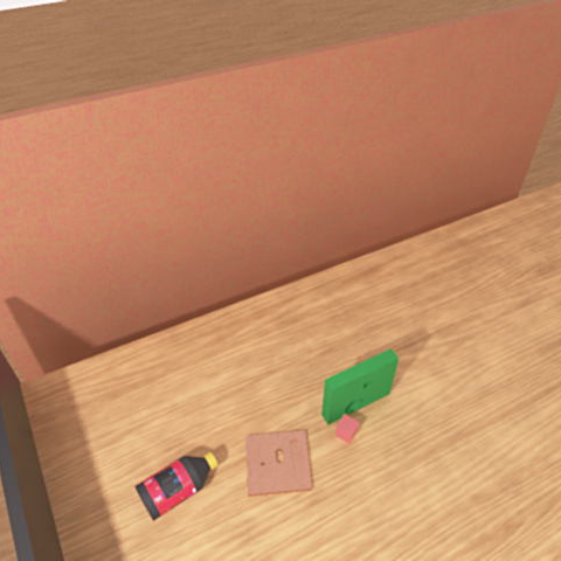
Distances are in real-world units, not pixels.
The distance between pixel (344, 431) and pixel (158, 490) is 36 cm.
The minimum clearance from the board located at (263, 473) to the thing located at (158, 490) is 6 cm.
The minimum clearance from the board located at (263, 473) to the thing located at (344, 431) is 6 cm.
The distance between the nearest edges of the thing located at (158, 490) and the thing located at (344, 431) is 24 cm.
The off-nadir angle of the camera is 42 degrees.
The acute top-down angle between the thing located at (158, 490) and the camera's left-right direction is 35 degrees.
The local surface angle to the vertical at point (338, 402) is 0 degrees.
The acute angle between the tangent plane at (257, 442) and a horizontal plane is 0 degrees.
